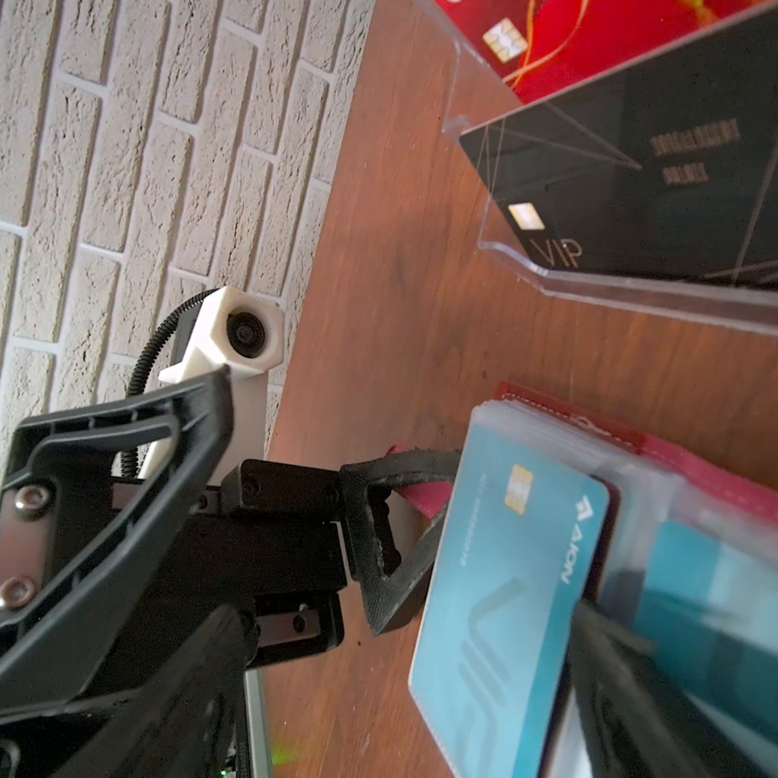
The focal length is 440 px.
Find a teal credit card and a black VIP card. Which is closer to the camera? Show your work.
Teal credit card: pixel (526, 517), depth: about 11.3 cm
Black VIP card: pixel (677, 171), depth: about 7.9 cm
Comparison: 7.9 < 11.3
Closer to the camera: black VIP card
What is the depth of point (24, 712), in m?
0.097
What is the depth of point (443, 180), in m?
0.244
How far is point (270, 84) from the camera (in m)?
0.537
